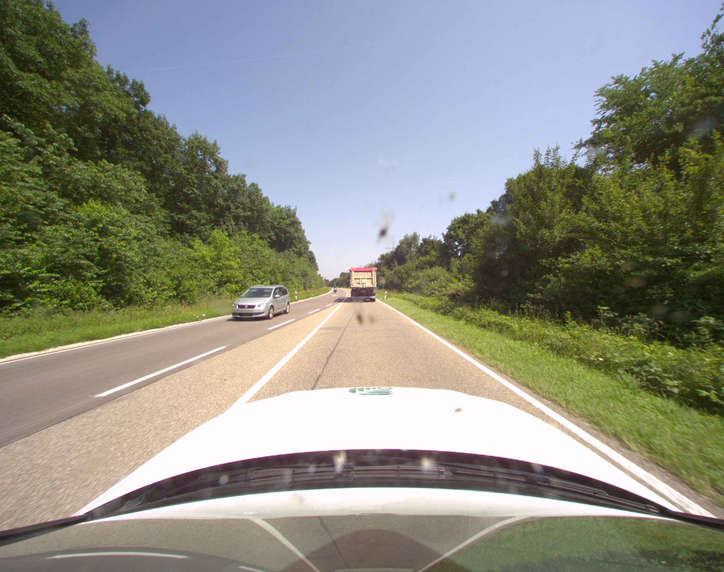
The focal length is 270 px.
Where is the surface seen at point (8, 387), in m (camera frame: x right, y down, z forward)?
(-5.72, 1.63, 4.32)

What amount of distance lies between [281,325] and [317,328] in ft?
6.21

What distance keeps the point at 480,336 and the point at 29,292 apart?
15.6 metres

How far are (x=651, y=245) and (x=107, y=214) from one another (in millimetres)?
21513

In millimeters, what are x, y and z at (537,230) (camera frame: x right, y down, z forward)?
(7873, -2456, 12538)

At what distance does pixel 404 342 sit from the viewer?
24.6 feet

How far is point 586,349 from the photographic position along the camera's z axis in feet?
18.4

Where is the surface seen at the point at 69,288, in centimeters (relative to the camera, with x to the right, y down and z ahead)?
(-1190, 17, 1085)

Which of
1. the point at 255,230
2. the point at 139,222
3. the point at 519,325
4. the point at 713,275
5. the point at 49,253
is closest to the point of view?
the point at 713,275

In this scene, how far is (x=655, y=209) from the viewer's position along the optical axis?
9.80m

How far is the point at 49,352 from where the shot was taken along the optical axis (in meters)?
7.00

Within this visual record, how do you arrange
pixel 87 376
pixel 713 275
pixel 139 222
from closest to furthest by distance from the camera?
pixel 87 376, pixel 713 275, pixel 139 222

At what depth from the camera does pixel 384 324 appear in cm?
1097

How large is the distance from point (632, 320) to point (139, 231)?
22422 mm

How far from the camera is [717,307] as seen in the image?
6177 mm

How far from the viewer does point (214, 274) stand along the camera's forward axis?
23.9 meters

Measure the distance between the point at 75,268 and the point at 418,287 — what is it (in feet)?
94.4

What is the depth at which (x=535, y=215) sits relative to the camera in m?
13.1

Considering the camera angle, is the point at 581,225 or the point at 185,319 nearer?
the point at 581,225

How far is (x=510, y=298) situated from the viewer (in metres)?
14.1

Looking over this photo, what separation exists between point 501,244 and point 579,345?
33.4 feet

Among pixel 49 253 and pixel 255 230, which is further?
pixel 255 230

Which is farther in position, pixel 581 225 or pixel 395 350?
pixel 581 225
